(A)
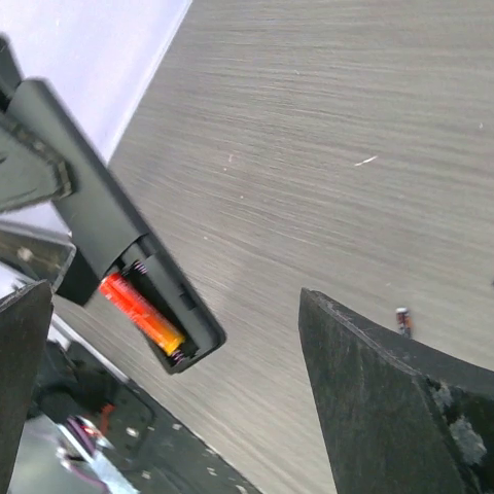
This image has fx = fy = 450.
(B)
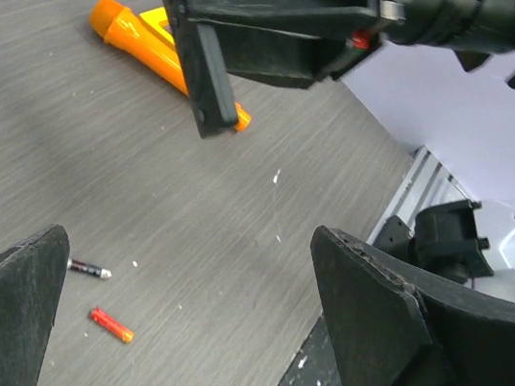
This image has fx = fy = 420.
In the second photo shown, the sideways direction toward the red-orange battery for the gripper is left.
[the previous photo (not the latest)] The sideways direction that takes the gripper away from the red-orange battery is right.
